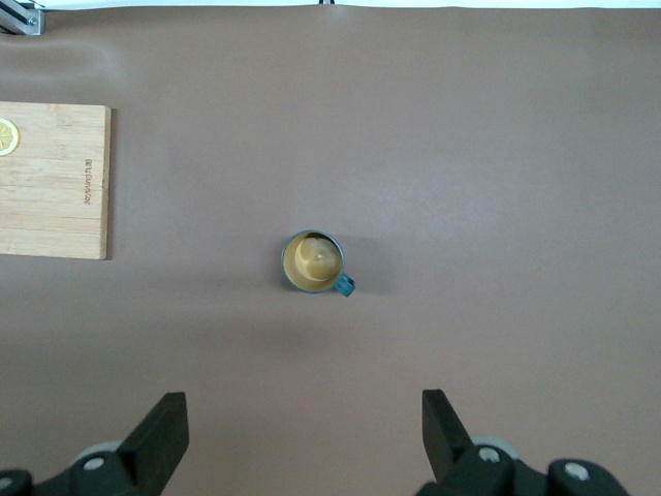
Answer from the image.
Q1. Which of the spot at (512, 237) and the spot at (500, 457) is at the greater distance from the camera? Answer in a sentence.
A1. The spot at (512, 237) is further.

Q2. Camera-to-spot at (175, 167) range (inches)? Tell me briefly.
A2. Approximately 24.5 inches.

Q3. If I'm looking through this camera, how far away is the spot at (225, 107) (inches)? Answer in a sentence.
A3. I'd estimate 24.2 inches.

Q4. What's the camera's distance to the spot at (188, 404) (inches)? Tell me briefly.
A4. Maybe 24.9 inches.

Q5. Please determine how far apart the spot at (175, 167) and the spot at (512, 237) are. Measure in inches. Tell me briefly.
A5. Looks like 20.7 inches.

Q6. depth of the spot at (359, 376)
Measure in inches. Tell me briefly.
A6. Depth: 24.2 inches.

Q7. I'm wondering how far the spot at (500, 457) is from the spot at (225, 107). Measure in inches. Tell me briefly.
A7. Roughly 24.3 inches in a straight line.

